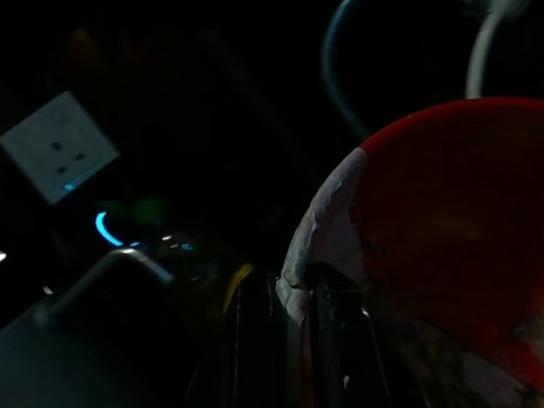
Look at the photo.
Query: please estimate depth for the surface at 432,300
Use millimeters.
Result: Approximately 151 mm
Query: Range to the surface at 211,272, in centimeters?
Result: Approximately 43.4 cm
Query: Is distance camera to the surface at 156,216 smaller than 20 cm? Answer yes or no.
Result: No
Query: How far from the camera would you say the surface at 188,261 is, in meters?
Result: Approximately 0.430 m
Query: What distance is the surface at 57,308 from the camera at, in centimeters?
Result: Approximately 34.3 cm
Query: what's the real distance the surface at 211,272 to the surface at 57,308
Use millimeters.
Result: Approximately 133 mm
